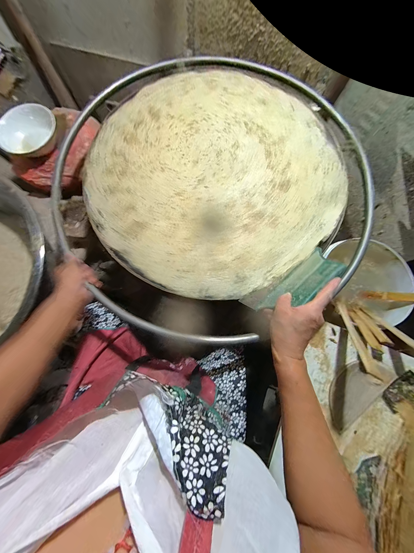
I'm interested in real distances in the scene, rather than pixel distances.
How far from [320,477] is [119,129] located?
30.77 inches

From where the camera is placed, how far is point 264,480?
0.663 ft

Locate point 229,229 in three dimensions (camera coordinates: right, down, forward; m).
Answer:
(0.052, -0.107, 0.459)

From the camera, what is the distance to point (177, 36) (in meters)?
0.68

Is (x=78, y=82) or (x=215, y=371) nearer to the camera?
(x=215, y=371)

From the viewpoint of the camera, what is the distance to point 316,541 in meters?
0.22

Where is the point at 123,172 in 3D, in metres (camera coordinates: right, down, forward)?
(-0.206, -0.255, 0.491)

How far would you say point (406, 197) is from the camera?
633mm

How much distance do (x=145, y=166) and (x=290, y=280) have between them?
1.422ft

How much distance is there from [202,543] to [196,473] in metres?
0.04

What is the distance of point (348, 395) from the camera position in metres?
0.53

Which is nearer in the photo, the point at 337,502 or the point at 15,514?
the point at 15,514

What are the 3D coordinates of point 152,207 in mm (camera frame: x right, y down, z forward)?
(-129, -162, 470)

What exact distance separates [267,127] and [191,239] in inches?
14.73

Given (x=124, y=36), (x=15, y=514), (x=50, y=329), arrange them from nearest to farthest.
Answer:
(x=15, y=514) → (x=50, y=329) → (x=124, y=36)

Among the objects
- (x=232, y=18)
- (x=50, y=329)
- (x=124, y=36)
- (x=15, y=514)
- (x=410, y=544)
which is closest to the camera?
(x=15, y=514)

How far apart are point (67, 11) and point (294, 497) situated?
139.6cm

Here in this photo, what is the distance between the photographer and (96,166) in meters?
0.49

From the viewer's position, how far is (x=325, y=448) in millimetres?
265

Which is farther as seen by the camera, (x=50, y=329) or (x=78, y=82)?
(x=78, y=82)

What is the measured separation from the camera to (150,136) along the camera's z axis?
20.32 inches

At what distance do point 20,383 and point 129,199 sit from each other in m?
0.40

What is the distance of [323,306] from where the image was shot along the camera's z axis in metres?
0.31
